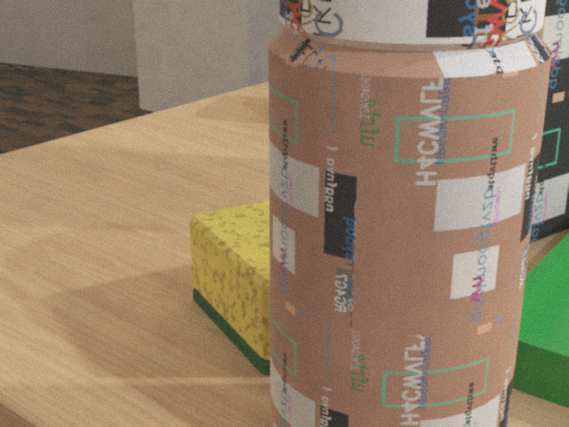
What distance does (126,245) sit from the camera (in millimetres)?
425

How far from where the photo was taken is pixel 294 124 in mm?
216

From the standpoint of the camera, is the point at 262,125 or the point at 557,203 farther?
the point at 262,125

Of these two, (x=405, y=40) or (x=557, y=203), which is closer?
(x=405, y=40)

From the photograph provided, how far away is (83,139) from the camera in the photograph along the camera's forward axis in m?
0.584

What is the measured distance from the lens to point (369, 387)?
0.229 meters

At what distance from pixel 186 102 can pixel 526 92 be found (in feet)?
10.546

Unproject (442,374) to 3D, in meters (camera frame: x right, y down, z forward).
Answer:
(0.041, 0.042, 0.227)

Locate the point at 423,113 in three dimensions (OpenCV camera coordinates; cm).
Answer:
(3.2, -2.3, 19.9)

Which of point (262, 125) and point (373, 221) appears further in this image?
point (262, 125)

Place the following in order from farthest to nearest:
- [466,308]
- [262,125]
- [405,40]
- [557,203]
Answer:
[262,125]
[557,203]
[466,308]
[405,40]

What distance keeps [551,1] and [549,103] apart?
4.8 cm

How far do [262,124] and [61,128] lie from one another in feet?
9.273

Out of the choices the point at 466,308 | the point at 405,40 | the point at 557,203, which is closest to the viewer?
the point at 405,40

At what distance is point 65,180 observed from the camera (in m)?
0.510

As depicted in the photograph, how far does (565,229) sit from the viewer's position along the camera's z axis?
0.441 metres

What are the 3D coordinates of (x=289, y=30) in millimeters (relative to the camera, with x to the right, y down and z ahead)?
(1, -47, 223)

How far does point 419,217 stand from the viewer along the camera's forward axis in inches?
8.22

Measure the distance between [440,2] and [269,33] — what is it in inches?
118.52

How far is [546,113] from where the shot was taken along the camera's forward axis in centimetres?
40.1

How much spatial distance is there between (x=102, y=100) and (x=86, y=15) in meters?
0.609

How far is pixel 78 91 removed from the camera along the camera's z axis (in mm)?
3836

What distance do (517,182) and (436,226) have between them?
0.025 meters
